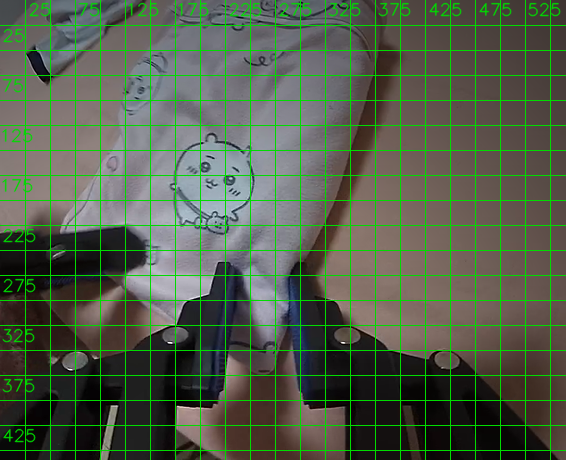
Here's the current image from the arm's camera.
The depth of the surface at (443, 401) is 6.0 cm.
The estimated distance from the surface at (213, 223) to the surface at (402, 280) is 8.0 cm.
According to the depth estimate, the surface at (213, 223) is 13.1 cm from the camera.
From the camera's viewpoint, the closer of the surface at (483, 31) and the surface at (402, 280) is the surface at (402, 280).
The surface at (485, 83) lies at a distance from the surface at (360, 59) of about 8.0 cm.
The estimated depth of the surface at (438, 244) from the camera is 12.7 cm.
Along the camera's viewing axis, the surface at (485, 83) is 14.0 cm out.
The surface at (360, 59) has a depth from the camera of 12.1 cm.
